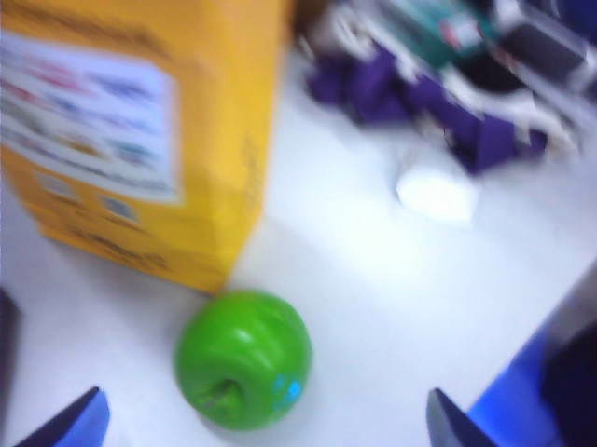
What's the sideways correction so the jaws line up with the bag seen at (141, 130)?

For the bag seen at (141, 130): 2.6in to the left.

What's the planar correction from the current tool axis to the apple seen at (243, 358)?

To center the apple seen at (243, 358) on the tool axis, the gripper moves 1.0in to the left and 3.6in down.

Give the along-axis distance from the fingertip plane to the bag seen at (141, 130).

4.9in ahead.

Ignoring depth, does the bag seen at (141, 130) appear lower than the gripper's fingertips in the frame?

No.

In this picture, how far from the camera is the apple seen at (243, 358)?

I'd estimate 8.9in.

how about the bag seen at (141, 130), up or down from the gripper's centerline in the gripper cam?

Up, in the image.

